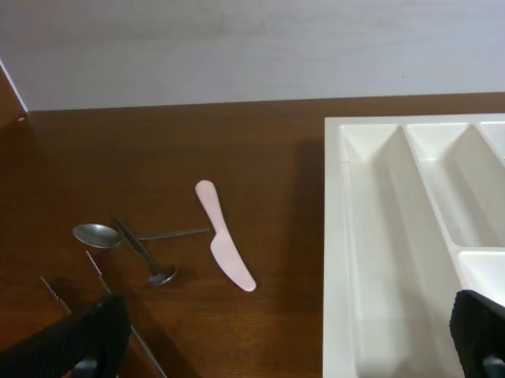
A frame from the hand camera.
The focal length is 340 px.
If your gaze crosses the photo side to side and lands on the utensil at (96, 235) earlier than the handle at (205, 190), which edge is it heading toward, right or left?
Right
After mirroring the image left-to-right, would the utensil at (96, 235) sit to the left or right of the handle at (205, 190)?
Right
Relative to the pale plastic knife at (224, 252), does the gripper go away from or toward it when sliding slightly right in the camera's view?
Away from
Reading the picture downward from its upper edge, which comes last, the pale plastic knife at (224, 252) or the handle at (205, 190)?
The pale plastic knife
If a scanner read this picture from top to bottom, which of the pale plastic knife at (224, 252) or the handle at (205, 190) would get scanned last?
The pale plastic knife
